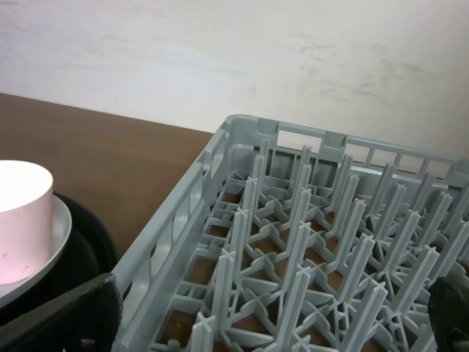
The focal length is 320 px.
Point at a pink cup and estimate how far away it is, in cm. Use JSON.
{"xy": [7, 247], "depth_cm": 24.2}
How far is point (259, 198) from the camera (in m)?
0.438
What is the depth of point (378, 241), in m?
0.378
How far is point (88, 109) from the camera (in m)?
0.634
